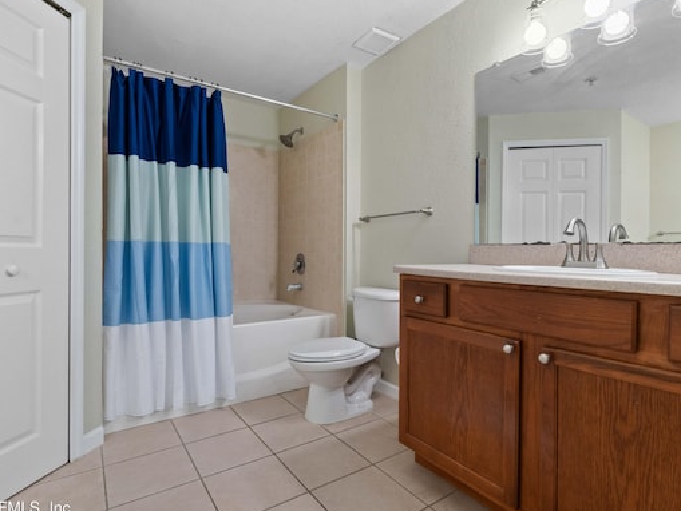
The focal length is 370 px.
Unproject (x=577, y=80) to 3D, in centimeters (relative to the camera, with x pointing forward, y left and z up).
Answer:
(145, -96, 70)

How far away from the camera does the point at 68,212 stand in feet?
5.17

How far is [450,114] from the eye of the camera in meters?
1.93

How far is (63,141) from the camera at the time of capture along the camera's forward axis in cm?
155

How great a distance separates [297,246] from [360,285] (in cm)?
78

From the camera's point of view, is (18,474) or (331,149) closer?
(18,474)

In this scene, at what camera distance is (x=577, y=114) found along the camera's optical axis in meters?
1.45

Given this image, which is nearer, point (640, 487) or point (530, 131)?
point (640, 487)

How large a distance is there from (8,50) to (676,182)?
2374 mm

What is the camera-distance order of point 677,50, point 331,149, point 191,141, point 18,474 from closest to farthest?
point 677,50 < point 18,474 < point 191,141 < point 331,149

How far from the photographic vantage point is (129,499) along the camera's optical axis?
1377mm

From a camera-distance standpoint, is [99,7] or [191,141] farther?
[191,141]

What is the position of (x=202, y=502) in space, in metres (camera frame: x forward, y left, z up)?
(1.36, 0.49, -0.88)

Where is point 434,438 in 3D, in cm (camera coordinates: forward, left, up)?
(134, -34, -66)

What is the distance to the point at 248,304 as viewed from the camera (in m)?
3.25

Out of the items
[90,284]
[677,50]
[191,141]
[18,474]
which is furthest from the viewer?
[191,141]

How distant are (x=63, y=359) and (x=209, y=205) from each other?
1.00 meters

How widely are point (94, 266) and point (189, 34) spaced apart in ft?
4.85

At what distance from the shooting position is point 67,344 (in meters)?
1.58

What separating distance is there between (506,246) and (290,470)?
4.40 ft

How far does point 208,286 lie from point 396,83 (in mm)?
1675

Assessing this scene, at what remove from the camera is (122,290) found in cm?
190

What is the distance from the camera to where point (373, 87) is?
2.47 metres
